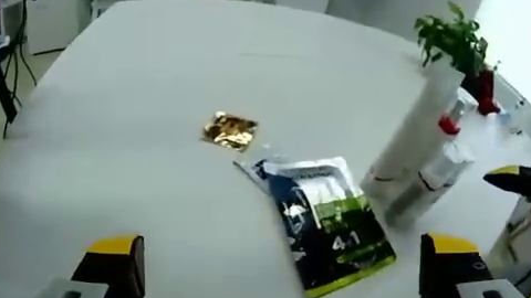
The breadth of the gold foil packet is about 0.066m.
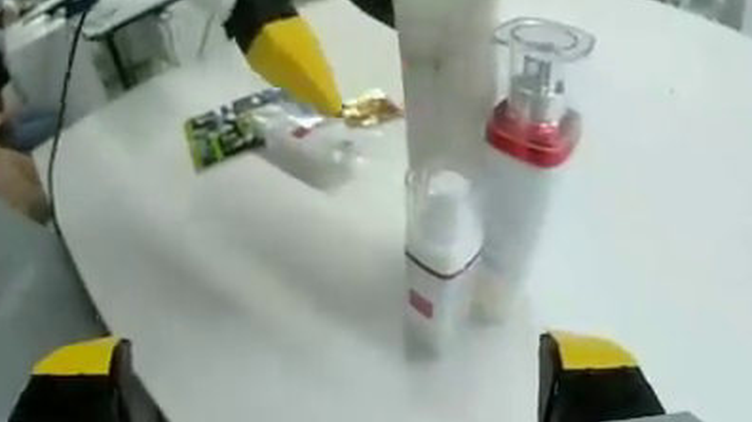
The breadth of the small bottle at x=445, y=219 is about 0.030m.
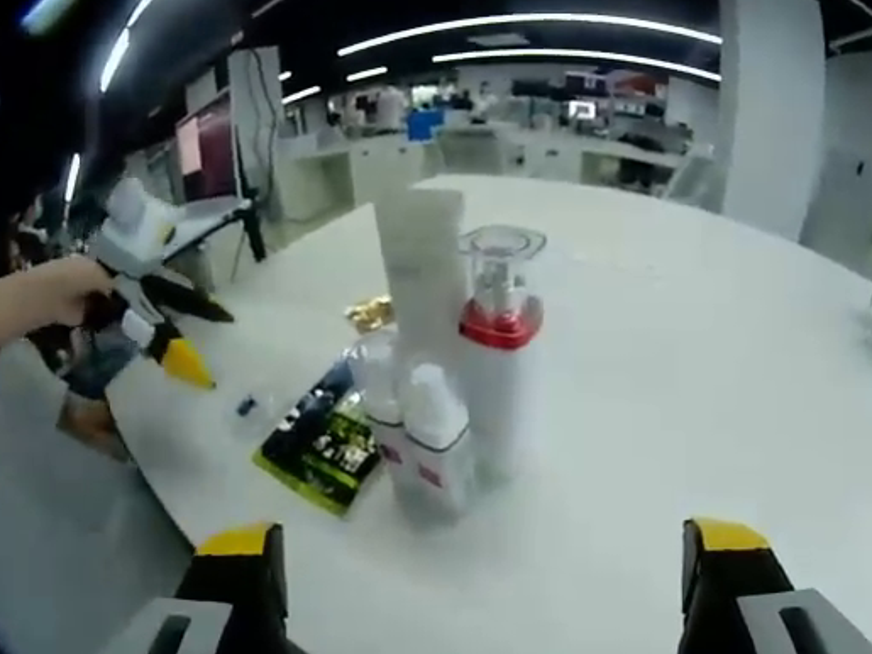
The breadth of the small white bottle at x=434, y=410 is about 0.033m.
